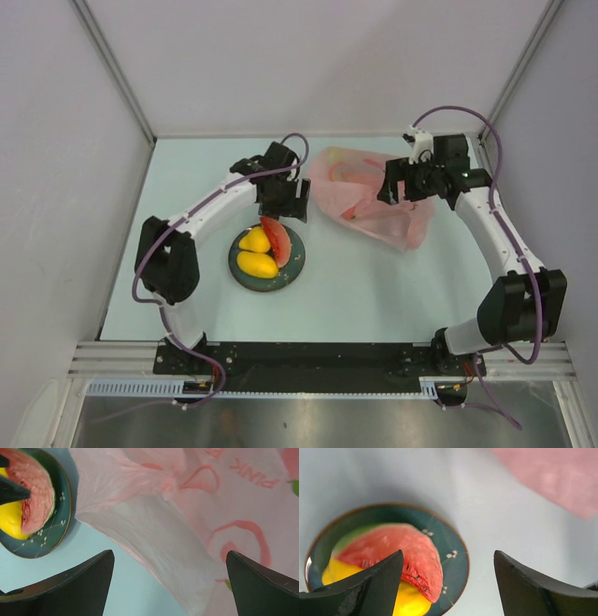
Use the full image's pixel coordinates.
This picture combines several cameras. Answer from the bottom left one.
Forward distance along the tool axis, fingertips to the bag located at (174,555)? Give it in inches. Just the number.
3.0
